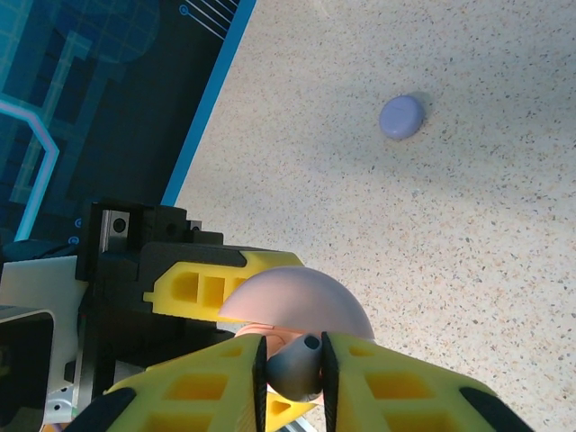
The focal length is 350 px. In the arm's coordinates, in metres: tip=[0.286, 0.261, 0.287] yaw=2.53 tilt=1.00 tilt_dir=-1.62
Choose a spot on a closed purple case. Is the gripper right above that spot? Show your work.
Closed purple case: pixel (401, 117)
Where the gripper would land: (294, 350)
Error right in the picture ≈ -0.053 m (measured in the arm's xy plane; from this camera angle, the point appears right of the landing spot)
Error up in the picture ≈ 0.233 m
Picture right, in the arm's axes = (cos(yaw), sin(yaw)) = (cos(2.53), sin(2.53)) = (-0.819, 0.574)
Picture up, in the arm's axes = (-sin(yaw), cos(yaw)) = (-0.574, -0.819)
Move = error right × picture right + error up × picture up = -0.053 × (-0.819, 0.574) + 0.233 × (-0.574, -0.819) = (-0.090, -0.221) m
Goal = tip + move = (0.286, 0.261) + (-0.090, -0.221) = (0.196, 0.040) m
Distance to move = √((-0.090)² + (-0.221)²) = 0.239 m
Lined up (within 0.02 m)? 0.239 ≥ 0.02, so no
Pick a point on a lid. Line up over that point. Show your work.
Lid: pixel (297, 301)
Where the gripper would land: (294, 350)
Error right in the picture ≈ -0.010 m
Error up in the picture ≈ 0.014 m
Picture right, in the arm's axes = (cos(yaw), sin(yaw)) = (cos(2.53), sin(2.53)) = (-0.819, 0.574)
Picture up, in the arm's axes = (-sin(yaw), cos(yaw)) = (-0.574, -0.819)
Move = error right × picture right + error up × picture up = -0.010 × (-0.819, 0.574) + 0.014 × (-0.574, -0.819) = (0.000, -0.017) m
Goal = tip + move = (0.286, 0.261) + (0.000, -0.017) = (0.286, 0.244) m
Distance to move = √(0.000² + (-0.017)²) = 0.017 m
Lined up before the move (within 0.02 m)? 0.017 < 0.02, so yes
